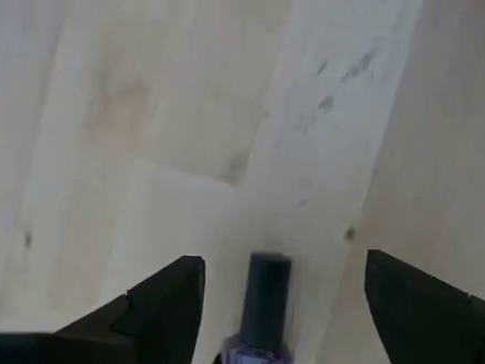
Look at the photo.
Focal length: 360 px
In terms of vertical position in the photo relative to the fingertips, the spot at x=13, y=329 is further down.
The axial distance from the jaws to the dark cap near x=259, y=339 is 0.007 metres.
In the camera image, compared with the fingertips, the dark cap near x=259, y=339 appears lower.
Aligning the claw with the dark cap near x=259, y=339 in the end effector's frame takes 0.007 metres left and 0.036 metres down.
